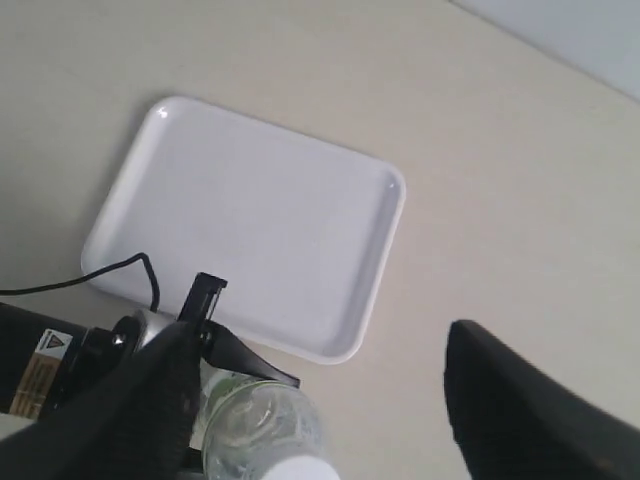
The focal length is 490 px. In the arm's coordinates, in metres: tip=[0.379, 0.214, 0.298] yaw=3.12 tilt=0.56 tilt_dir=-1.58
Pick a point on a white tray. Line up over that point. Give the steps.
White tray: at (250, 202)
Spot straight below the gripper: (315, 332)
Offset right in the picture ≈ -0.064 m
Offset up in the picture ≈ 0.120 m
Picture right, in the arm's axes = (cos(yaw), sin(yaw)) = (cos(3.12), sin(3.12)) = (-1.000, 0.022)
Picture up, in the arm's axes = (-sin(yaw), cos(yaw)) = (-0.022, -1.000)
Move = offset right × picture right + offset up × picture up = -0.064 × (-1.000, 0.022) + 0.120 × (-0.022, -1.000) = (0.061, -0.121) m
Target = tip + move = (0.379, 0.214) + (0.061, -0.121) = (0.440, 0.093) m
Length of the move = √(0.061² + (-0.121)²) = 0.136 m
Lined up before moving (within 0.02 m)? 0.136 ≥ 0.02, so no
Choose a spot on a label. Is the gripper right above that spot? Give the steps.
Label: at (38, 375)
Spot straight below the gripper: (315, 332)
Offset right in the picture ≈ -0.152 m
Offset up in the picture ≈ -0.021 m
Picture right, in the arm's axes = (cos(yaw), sin(yaw)) = (cos(3.12), sin(3.12)) = (-1.000, 0.022)
Picture up, in the arm's axes = (-sin(yaw), cos(yaw)) = (-0.022, -1.000)
Move = offset right × picture right + offset up × picture up = -0.152 × (-1.000, 0.022) + (-0.021) × (-0.022, -1.000) = (0.152, 0.018) m
Target = tip + move = (0.379, 0.214) + (0.152, 0.018) = (0.531, 0.232) m
Length of the move = √(0.152² + 0.018²) = 0.153 m
Lined up (within 0.02 m)? 0.153 ≥ 0.02, so no
